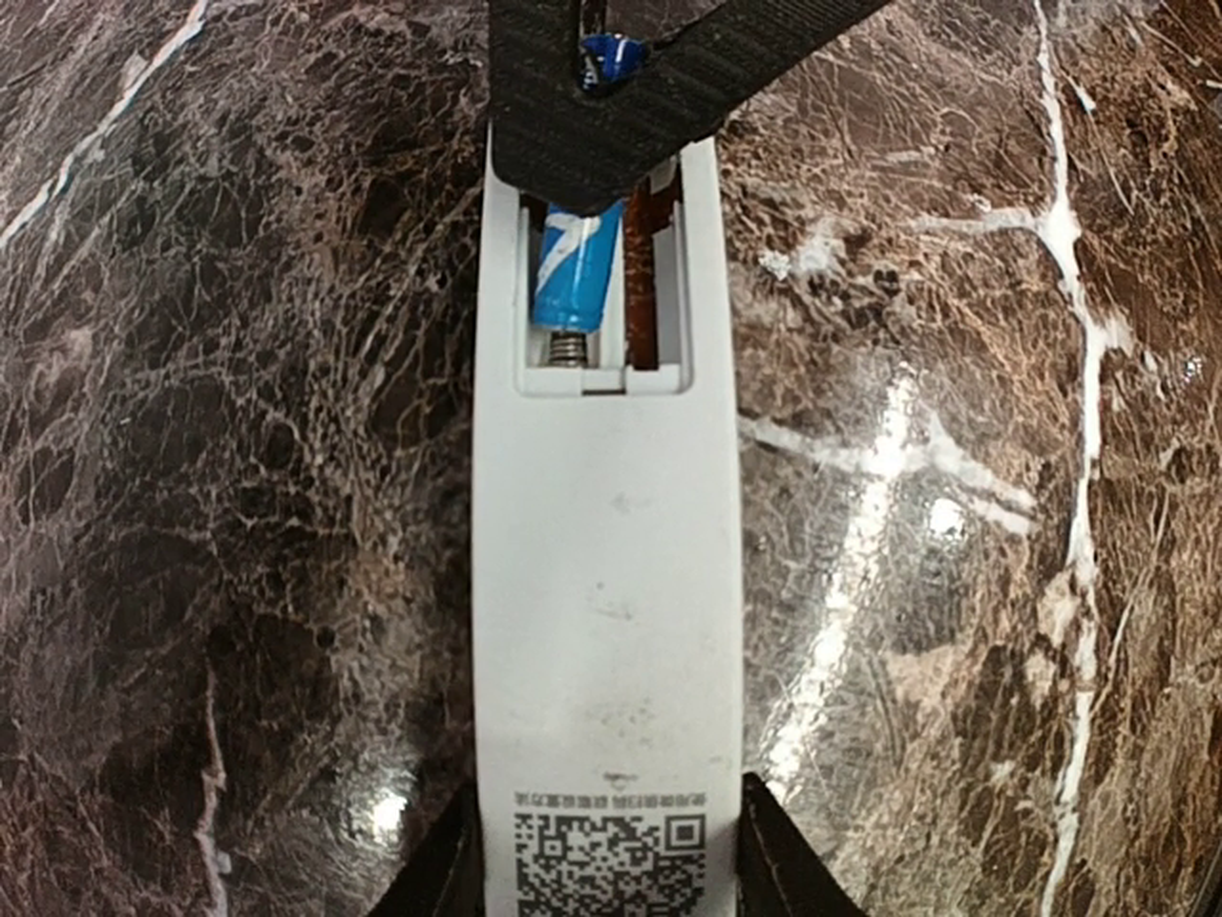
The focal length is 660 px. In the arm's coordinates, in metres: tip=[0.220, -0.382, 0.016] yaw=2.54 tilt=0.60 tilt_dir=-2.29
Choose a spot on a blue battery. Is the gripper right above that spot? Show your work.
Blue battery: pixel (579, 243)
Going straight down, the gripper lands at: (608, 799)
Error right in the picture ≈ -0.005 m
Error up in the picture ≈ 0.083 m
Picture right, in the arm's axes = (cos(yaw), sin(yaw)) = (cos(2.54), sin(2.54)) = (-0.824, 0.566)
Picture up, in the arm's axes = (-sin(yaw), cos(yaw)) = (-0.566, -0.824)
Move = error right × picture right + error up × picture up = -0.005 × (-0.824, 0.566) + 0.083 × (-0.566, -0.824) = (-0.043, -0.071) m
New position = tip + move = (0.220, -0.382) + (-0.043, -0.071) = (0.177, -0.453) m
Distance to move = √((-0.043)² + (-0.071)²) = 0.083 m
Lined up (within 0.02 m)? 0.083 ≥ 0.02, so no
